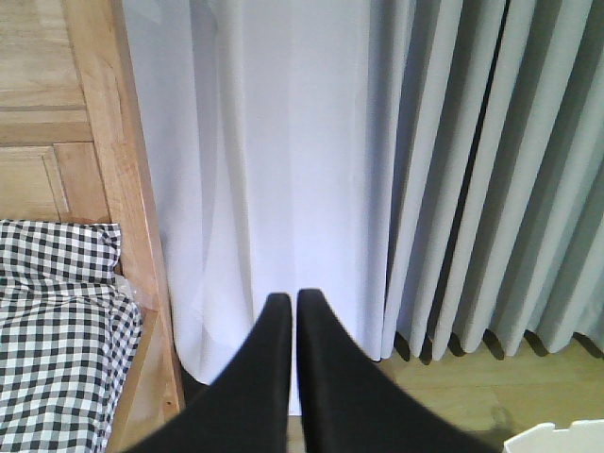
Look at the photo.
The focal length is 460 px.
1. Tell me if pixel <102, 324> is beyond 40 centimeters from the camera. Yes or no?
yes
